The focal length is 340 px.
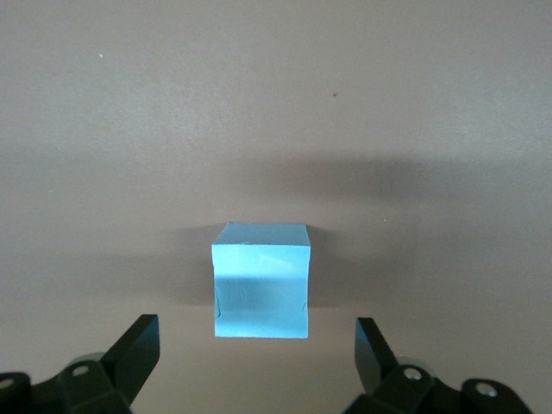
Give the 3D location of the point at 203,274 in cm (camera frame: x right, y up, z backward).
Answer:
(-5.9, -5.0, -26.3)

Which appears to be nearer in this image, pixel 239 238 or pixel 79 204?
pixel 239 238

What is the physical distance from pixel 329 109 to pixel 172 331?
0.702 ft

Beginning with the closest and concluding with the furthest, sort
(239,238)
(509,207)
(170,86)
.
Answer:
1. (239,238)
2. (170,86)
3. (509,207)

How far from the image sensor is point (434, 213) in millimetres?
257

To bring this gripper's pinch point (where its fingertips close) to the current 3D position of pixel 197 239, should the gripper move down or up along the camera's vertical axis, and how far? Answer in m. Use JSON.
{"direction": "up", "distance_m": 0.040}

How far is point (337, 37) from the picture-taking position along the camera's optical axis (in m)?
0.232

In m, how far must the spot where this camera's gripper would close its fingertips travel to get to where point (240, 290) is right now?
0.044

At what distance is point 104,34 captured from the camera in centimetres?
22.9

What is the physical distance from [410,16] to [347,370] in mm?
277

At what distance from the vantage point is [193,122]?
0.241m

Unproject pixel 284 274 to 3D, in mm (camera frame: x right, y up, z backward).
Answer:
(3, -39, -203)

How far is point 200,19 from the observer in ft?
0.747

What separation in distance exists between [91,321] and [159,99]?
18.4cm

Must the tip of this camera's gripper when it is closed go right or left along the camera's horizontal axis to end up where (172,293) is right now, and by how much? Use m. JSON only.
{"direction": "left", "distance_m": 0.075}

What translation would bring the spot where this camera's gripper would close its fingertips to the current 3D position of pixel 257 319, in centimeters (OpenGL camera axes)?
(-0.3, -0.6, -4.4)

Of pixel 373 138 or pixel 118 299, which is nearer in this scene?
pixel 373 138

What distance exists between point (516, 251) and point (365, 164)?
5.60 inches

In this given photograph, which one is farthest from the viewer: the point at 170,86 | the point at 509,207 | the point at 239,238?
the point at 509,207

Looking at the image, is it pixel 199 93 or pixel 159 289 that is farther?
pixel 159 289

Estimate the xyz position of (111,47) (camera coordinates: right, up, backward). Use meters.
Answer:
(-0.116, 0.114, -0.230)

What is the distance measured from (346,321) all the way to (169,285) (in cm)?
14.5

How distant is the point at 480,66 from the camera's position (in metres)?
0.237

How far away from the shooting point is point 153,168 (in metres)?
0.246

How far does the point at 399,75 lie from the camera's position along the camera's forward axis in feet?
0.778

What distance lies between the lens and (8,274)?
260mm

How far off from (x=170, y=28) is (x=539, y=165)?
0.288m
